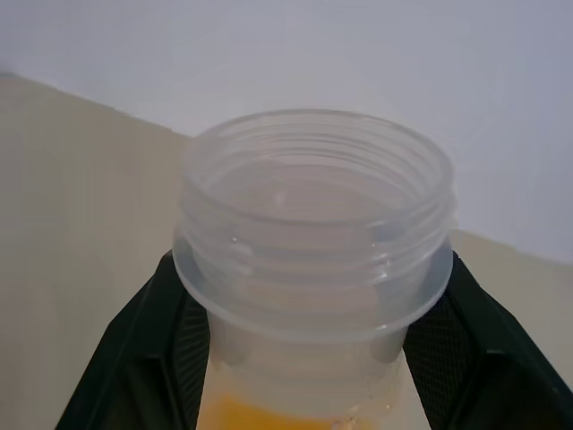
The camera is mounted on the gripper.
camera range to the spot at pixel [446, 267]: 72 mm
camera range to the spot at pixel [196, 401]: 71 mm
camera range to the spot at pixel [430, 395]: 71 mm
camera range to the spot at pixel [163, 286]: 66 mm
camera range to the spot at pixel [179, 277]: 68 mm
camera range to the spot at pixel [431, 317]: 70 mm
